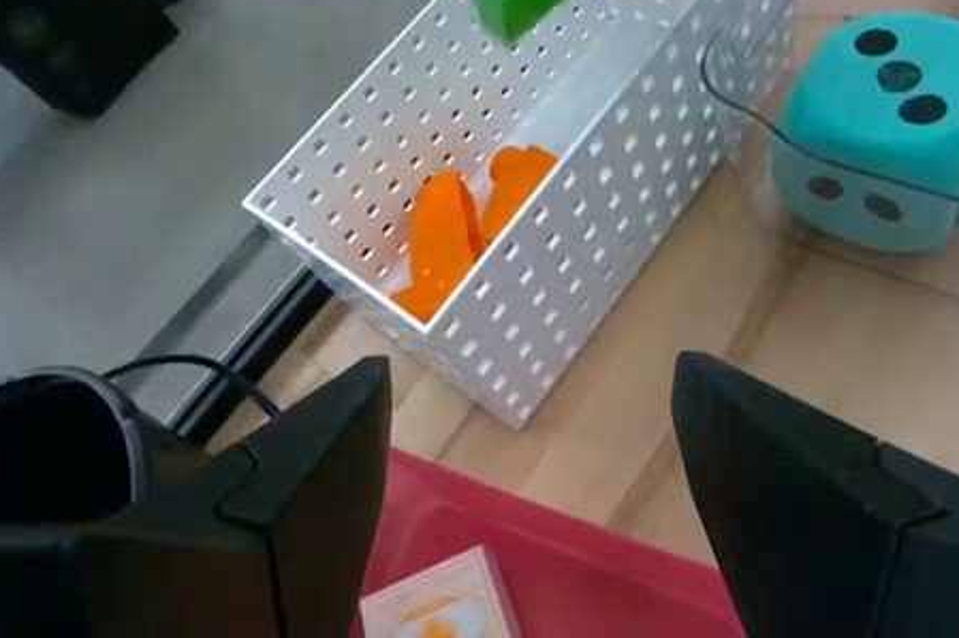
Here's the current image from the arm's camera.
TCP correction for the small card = Left: 27 millimetres; down: 192 millimetres.
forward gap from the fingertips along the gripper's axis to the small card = 142 millimetres.
